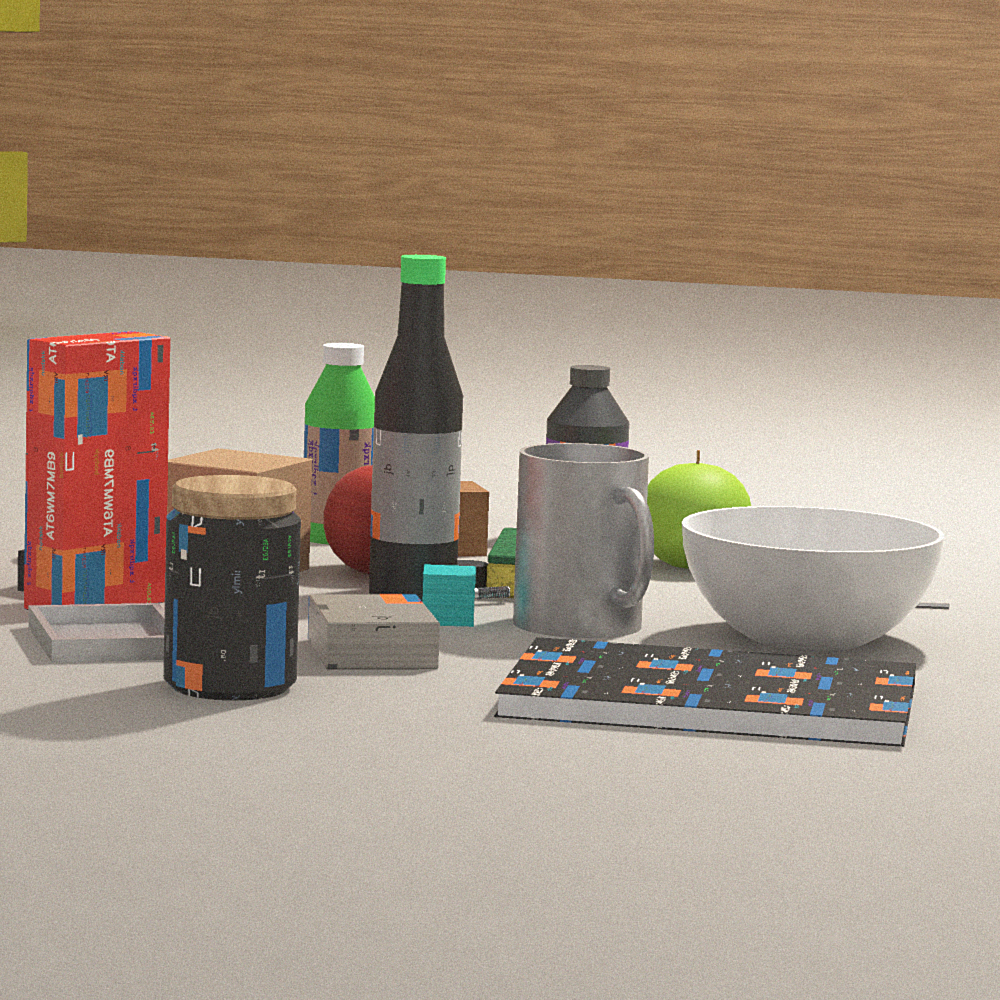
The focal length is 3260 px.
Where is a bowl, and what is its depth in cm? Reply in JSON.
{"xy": [810, 581], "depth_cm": 203.6}
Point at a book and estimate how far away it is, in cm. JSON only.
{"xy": [711, 691], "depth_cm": 189.4}
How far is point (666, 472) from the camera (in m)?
2.34
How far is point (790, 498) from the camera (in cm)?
268.8
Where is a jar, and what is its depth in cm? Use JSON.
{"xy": [232, 587], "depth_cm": 187.5}
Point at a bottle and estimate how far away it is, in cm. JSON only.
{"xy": [337, 426], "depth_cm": 238.7}
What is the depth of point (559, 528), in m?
2.09
